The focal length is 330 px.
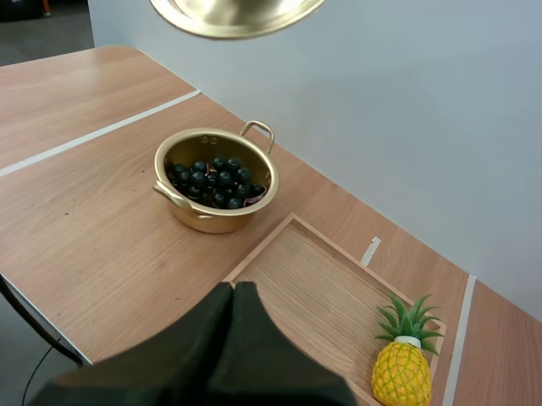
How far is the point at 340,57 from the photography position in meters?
0.479

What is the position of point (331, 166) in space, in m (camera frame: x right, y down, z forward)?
(0.104, -0.072, 0.588)

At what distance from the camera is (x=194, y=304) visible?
15.03 inches

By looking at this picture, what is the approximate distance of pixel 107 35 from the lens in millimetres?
736

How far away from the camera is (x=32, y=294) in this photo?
1.102 ft

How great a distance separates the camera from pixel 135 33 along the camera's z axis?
0.686 meters

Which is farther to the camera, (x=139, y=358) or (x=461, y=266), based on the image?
(x=461, y=266)

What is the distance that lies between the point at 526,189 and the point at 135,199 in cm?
52.9

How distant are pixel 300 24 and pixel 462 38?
0.223 metres

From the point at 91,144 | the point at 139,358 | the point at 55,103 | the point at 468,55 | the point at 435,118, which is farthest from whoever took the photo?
the point at 55,103

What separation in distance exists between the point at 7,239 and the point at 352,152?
1.598 ft

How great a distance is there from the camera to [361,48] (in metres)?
0.457

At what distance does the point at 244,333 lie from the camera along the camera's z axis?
76 millimetres

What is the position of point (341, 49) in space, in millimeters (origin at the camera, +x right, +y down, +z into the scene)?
(99, -227, 472)

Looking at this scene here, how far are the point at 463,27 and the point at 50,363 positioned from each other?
3.822ft

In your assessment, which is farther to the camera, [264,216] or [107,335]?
[264,216]

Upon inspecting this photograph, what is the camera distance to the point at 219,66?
2.001 feet

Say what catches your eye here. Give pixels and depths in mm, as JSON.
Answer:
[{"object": "pot", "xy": [213, 179], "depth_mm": 452}, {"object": "wooden tray", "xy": [322, 296], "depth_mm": 428}, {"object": "toy pineapple", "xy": [406, 359], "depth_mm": 343}]
